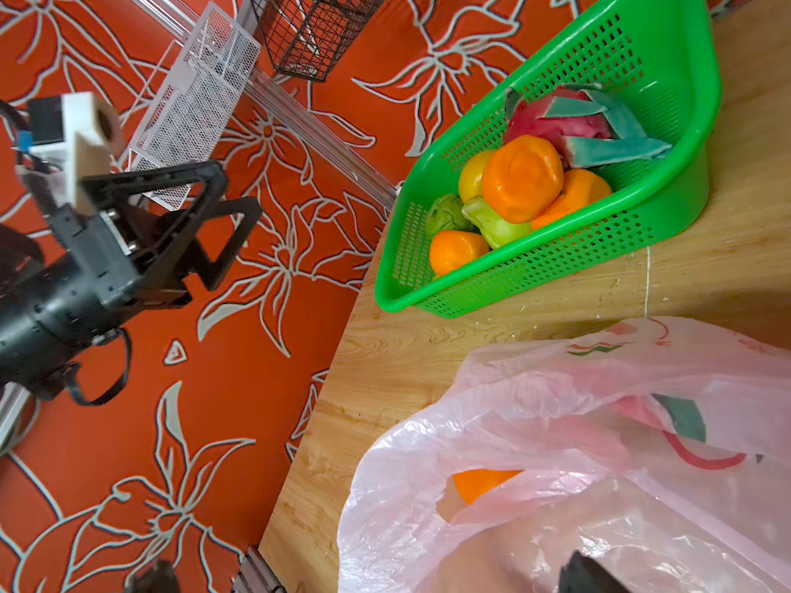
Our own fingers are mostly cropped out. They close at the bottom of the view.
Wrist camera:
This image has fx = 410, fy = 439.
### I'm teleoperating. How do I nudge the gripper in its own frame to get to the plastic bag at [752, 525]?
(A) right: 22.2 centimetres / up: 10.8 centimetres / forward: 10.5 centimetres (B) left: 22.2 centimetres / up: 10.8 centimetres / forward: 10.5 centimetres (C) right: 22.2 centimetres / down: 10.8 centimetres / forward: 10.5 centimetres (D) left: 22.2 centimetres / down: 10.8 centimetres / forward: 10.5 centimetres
(C) right: 22.2 centimetres / down: 10.8 centimetres / forward: 10.5 centimetres

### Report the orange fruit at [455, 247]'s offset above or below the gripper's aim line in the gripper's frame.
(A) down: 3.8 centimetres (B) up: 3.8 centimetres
(A) down: 3.8 centimetres

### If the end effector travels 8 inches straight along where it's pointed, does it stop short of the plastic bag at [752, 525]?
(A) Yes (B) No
(B) No

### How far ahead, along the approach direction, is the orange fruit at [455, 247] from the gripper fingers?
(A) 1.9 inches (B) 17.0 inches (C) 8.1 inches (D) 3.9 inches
(B) 17.0 inches

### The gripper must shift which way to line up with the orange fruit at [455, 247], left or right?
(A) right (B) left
(A) right

